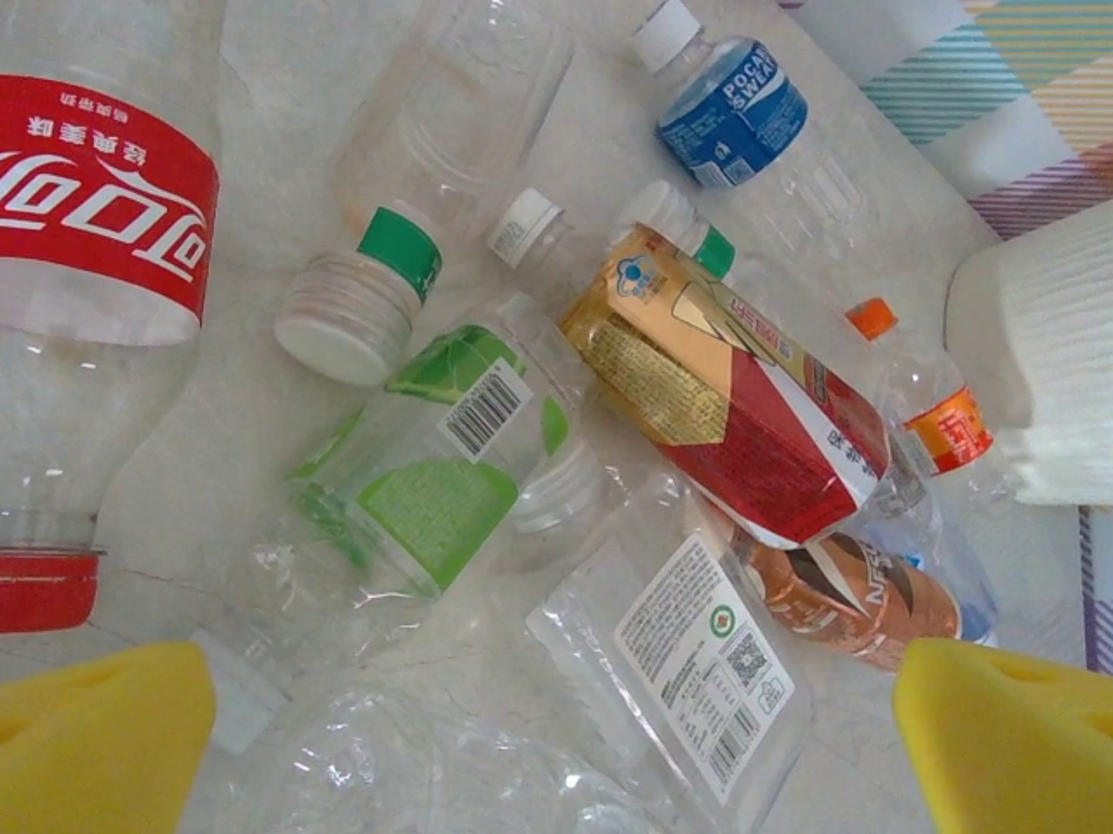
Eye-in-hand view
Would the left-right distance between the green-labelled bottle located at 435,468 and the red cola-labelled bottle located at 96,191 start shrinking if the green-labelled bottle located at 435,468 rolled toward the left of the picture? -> Yes
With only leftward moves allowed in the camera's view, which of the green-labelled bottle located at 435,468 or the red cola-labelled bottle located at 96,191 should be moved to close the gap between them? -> The green-labelled bottle
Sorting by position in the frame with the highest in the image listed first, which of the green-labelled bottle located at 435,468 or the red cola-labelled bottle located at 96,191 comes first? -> The red cola-labelled bottle
